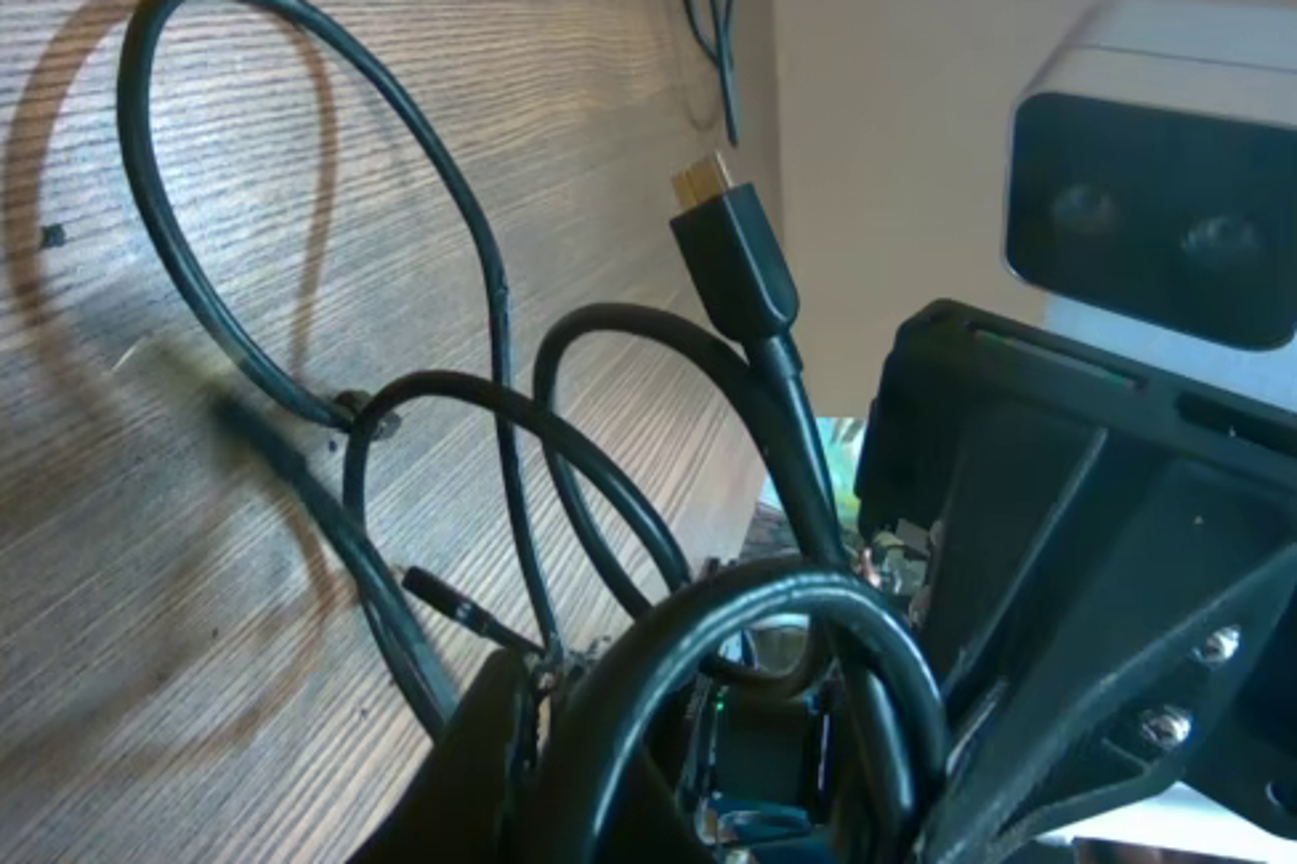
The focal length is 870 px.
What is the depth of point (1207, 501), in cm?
12.4
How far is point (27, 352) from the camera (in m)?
0.152
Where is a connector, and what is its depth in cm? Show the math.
Pixel: (726, 240)
Endpoints: (690, 270), (773, 233)
Size in pixels = √((773 − 690)² + (270 − 233)²) = 91 px
Physical size ≈ 1.2 cm
Depth = focal length × physical size ÷ size in pixels = 870 × 1.2 ÷ 91 = 11.5 cm
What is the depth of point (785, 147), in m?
0.834
